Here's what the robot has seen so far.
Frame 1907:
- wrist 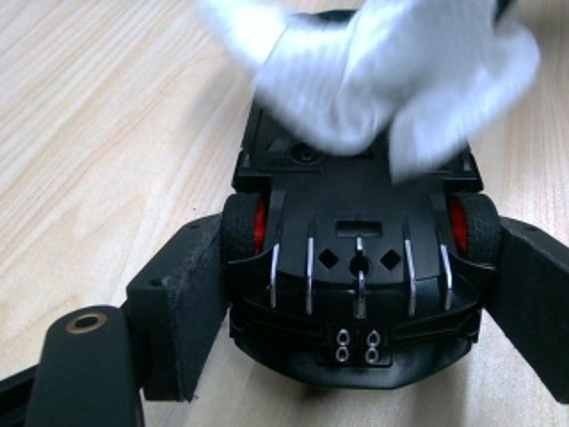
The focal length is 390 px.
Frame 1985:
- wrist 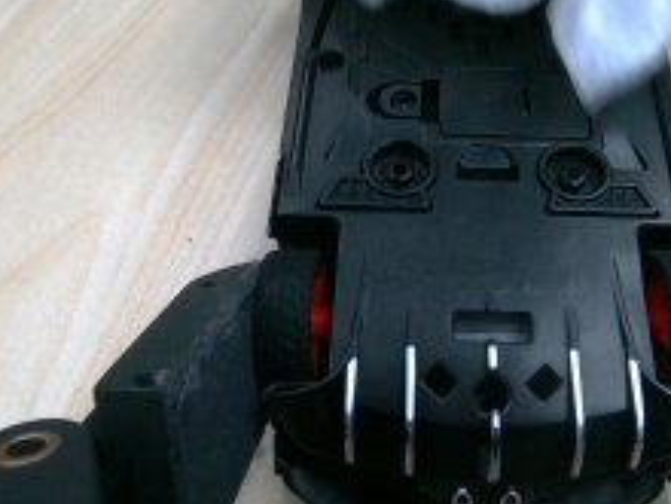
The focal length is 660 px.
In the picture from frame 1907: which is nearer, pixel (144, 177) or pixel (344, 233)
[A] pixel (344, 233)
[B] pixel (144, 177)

A

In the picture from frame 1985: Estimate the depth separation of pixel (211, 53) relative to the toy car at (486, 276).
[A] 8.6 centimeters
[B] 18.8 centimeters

A

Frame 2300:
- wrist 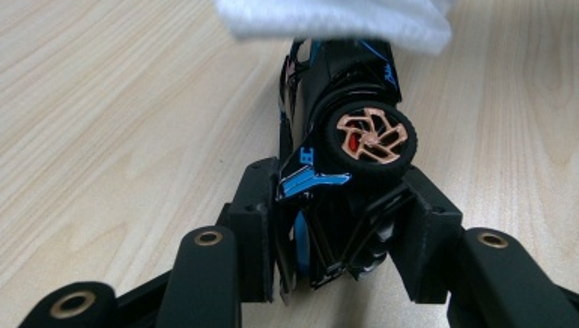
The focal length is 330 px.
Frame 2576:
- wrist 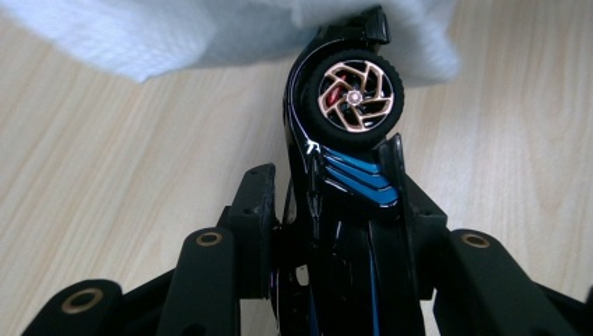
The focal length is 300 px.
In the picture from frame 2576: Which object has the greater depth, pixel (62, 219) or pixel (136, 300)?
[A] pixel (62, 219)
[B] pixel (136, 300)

A

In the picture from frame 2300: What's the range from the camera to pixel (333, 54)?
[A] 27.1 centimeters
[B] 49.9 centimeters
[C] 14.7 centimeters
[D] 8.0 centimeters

D

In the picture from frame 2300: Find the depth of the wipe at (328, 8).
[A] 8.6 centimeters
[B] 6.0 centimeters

A

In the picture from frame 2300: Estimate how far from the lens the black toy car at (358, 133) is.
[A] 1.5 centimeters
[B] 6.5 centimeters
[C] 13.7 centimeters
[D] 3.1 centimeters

B

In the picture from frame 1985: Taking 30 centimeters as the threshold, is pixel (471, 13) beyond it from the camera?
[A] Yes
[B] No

B

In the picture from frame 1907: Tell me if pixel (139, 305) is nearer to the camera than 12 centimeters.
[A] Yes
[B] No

A

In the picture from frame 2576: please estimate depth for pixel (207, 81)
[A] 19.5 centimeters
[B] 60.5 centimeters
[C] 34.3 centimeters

A

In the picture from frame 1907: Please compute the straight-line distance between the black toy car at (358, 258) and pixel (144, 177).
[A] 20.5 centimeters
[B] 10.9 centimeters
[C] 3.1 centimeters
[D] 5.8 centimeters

B

